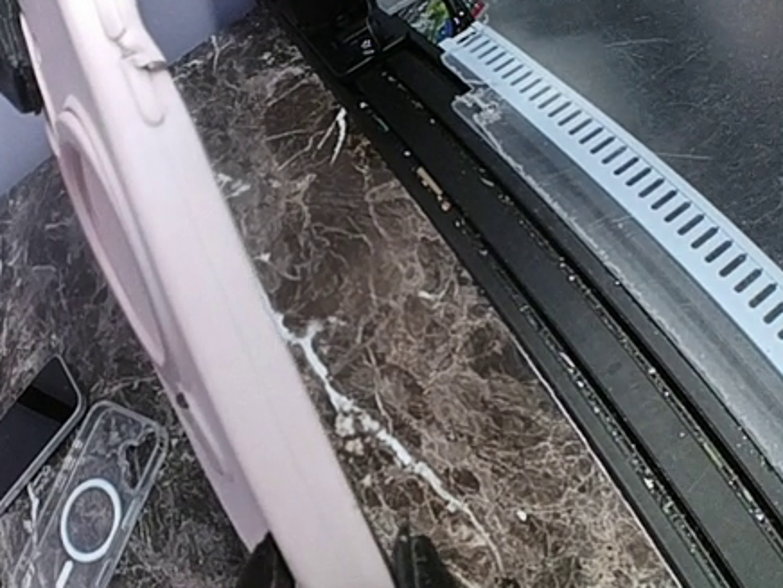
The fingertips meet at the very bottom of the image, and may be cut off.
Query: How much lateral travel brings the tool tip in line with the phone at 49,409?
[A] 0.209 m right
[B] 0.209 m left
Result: B
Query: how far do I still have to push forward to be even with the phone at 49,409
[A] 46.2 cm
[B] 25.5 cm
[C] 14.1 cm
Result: B
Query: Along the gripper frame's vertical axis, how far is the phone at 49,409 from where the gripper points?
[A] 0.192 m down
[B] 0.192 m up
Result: A
